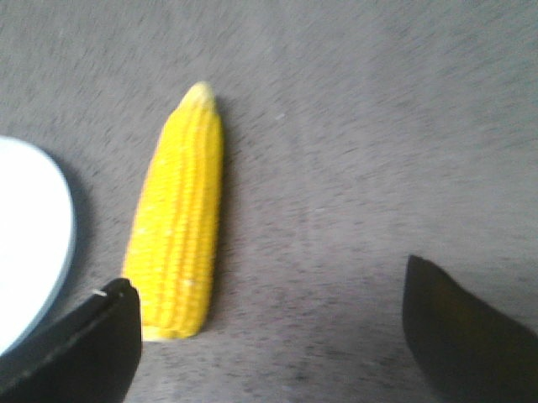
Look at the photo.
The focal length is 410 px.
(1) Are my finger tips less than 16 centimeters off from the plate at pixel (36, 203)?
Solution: No.
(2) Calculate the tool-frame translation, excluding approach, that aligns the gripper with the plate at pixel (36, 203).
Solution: Left 17.1 centimeters; down 4.4 centimeters.
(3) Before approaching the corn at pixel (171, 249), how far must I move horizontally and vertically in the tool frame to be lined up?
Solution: Left 5.7 centimeters; down 4.1 centimeters.
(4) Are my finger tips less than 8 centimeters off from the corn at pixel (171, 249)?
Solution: No.
